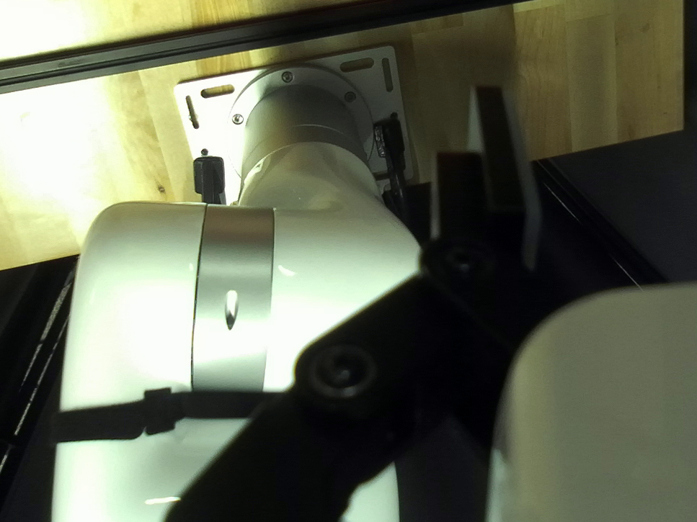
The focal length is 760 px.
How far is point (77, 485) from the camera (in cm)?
33.2
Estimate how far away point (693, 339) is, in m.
0.07
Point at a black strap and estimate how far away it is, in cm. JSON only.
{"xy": [107, 423], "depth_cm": 33.8}
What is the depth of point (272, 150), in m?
0.48
